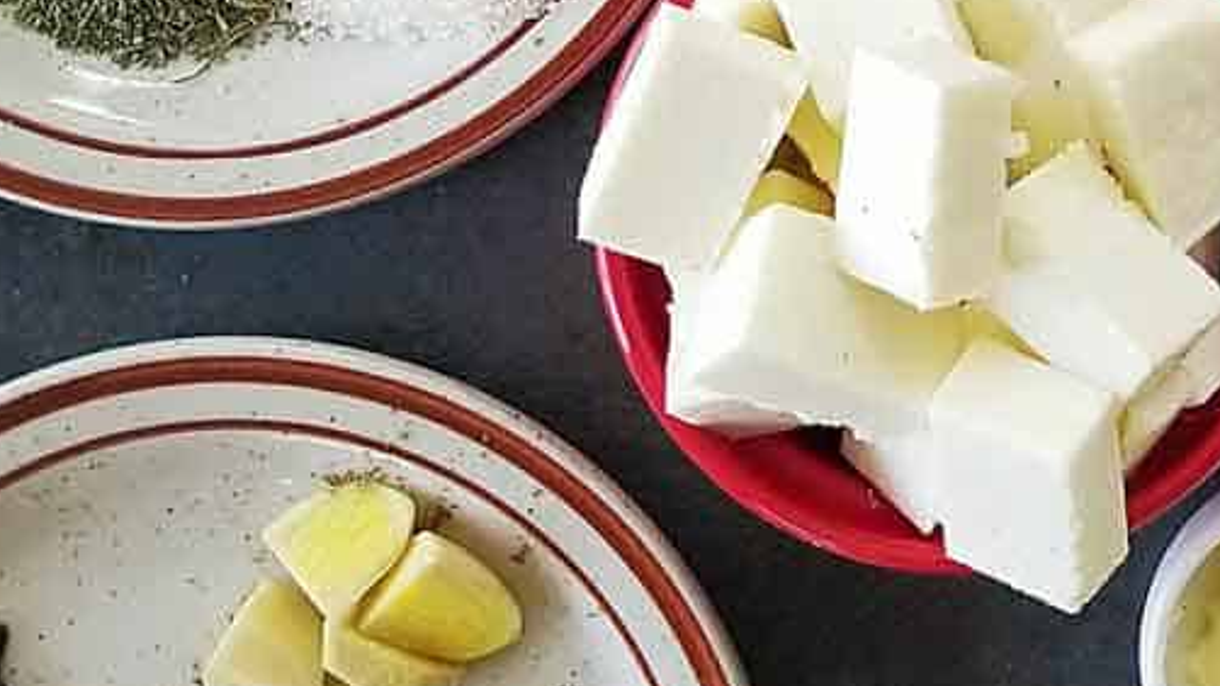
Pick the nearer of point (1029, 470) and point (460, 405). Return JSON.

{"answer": "point (1029, 470)"}

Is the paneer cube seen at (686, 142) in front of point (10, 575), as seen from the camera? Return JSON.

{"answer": true}

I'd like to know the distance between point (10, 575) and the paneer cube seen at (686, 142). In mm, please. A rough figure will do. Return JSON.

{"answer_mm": 178}

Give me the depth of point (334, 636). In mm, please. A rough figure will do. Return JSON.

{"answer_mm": 670}

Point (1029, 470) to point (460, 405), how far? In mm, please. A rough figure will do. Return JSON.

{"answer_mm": 130}

